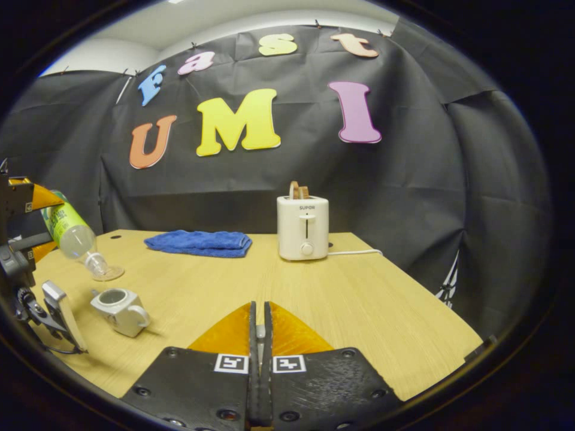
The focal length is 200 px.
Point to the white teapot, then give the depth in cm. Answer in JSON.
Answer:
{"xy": [119, 309], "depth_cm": 12.6}

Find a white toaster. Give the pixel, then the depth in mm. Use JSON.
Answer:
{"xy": [302, 227], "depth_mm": 445}

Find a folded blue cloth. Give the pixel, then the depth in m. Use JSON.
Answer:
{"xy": [199, 242], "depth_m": 0.523}

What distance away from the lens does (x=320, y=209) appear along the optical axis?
441 mm

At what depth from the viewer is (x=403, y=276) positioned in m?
0.330

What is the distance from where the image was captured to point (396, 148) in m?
0.570

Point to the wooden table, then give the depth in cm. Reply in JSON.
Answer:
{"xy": [357, 305], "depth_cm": 25.2}

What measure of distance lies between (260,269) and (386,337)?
320 mm

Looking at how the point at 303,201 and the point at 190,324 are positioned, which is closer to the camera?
the point at 190,324

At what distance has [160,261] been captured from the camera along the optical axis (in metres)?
0.418

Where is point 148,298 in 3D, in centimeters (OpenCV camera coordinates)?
(-24.1, 16.9, 24.0)

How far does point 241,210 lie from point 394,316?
0.624m

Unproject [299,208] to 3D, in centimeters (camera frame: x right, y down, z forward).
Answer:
(2.7, -1.8, 43.7)

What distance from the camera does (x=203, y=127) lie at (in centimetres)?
67.6

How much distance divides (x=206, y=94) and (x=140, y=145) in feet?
1.502

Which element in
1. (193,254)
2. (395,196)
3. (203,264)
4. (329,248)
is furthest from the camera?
(395,196)

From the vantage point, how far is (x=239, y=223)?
0.711 m

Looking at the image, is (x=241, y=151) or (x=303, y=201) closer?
(x=303, y=201)

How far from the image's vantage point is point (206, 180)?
0.696 m

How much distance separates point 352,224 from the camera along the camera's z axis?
686 millimetres

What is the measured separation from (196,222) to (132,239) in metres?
0.300
